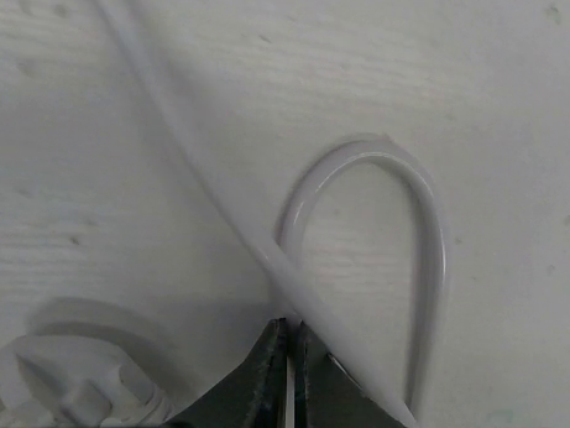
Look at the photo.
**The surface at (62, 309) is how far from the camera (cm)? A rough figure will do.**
14

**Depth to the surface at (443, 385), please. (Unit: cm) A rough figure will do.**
17

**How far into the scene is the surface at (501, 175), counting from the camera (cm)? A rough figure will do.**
16

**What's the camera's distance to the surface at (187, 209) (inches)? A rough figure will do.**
6

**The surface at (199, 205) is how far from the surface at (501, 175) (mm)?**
99

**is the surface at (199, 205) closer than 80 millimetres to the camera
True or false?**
false

